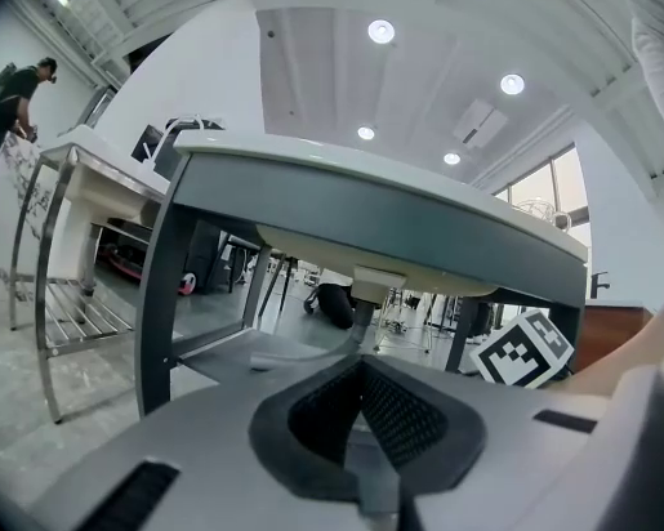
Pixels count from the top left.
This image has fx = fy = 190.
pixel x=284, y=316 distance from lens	52.4 inches.
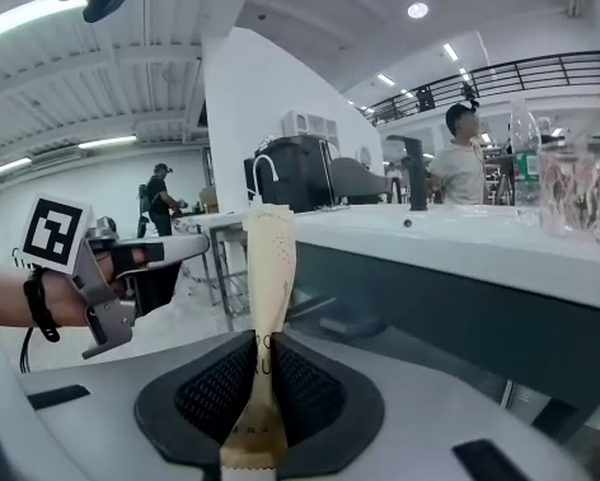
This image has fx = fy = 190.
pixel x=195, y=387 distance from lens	2.3 inches.
